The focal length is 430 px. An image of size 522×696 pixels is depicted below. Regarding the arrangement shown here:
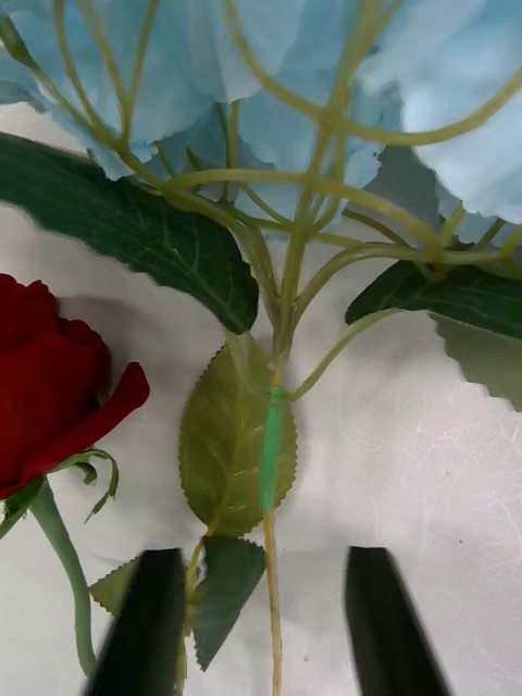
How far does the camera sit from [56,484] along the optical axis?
0.18m

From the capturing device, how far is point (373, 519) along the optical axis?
5.36 inches

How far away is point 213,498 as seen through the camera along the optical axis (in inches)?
6.05

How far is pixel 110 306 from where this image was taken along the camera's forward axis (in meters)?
0.15

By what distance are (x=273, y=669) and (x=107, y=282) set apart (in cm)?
16.2

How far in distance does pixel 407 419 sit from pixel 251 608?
0.325 feet

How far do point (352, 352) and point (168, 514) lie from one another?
9.8 cm

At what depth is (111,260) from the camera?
145mm

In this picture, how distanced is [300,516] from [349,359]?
0.06 meters

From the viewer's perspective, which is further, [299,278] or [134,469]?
[134,469]

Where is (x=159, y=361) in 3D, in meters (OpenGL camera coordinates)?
(-0.033, -0.004, -0.149)

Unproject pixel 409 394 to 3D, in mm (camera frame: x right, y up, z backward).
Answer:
(44, -13, -122)

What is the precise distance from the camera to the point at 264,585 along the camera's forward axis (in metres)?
0.16

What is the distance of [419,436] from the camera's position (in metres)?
0.12

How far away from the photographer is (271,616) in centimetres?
16.1

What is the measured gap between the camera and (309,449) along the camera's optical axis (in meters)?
0.14

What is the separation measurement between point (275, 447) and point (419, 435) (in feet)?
0.15

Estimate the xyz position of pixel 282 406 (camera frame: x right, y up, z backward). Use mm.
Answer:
(9, -18, -136)

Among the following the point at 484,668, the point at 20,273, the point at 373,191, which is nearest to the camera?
the point at 373,191

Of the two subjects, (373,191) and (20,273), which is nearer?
(373,191)

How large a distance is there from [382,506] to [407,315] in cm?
6.1

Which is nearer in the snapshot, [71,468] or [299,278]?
[299,278]

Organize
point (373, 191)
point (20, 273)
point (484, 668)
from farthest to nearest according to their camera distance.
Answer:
point (20, 273), point (484, 668), point (373, 191)
